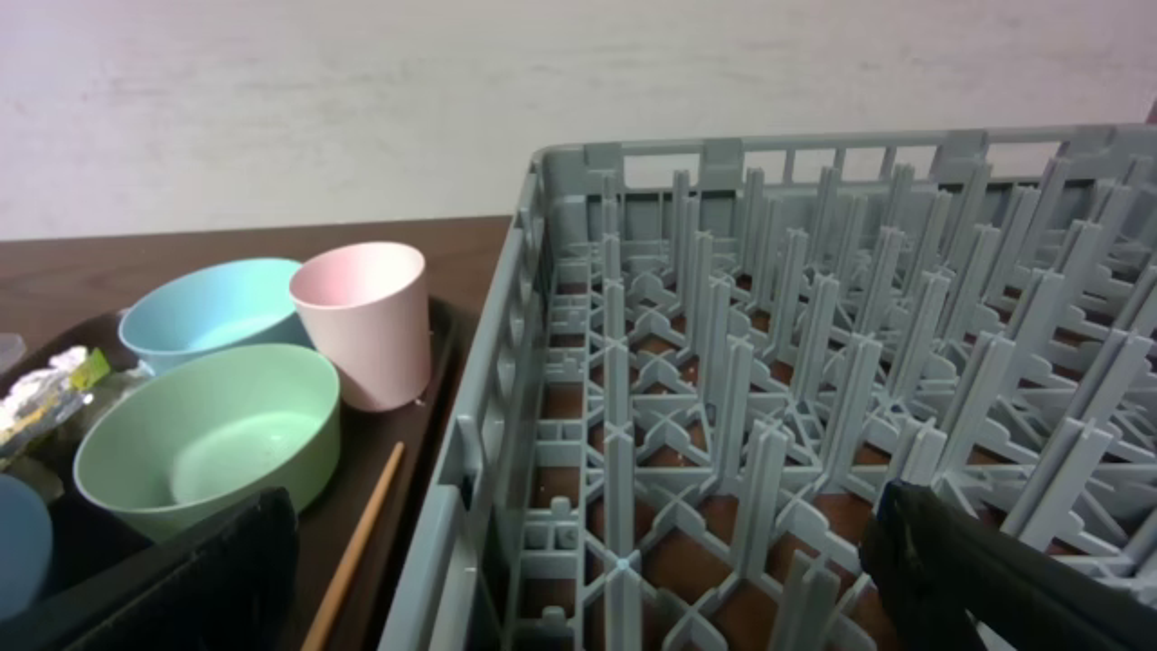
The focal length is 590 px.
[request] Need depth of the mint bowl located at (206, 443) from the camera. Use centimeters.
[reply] 33.0
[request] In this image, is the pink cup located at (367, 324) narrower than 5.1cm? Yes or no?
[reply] no
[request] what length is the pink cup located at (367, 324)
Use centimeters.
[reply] 10.0
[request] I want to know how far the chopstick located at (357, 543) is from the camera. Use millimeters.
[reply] 273
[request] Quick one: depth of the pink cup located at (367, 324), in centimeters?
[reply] 30.9
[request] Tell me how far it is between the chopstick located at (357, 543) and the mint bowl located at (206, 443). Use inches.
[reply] 5.0
